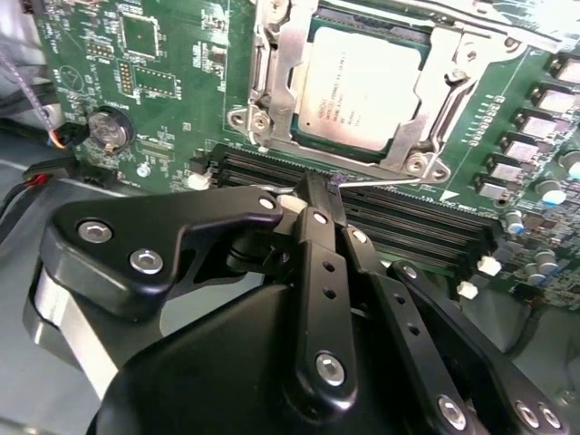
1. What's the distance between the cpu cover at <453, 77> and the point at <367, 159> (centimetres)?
4.6 centimetres or so.
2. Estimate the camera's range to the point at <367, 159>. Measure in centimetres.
Approximately 15.8 centimetres.
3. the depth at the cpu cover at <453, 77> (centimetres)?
Approximately 12.9 centimetres.
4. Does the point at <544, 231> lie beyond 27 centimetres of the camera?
no
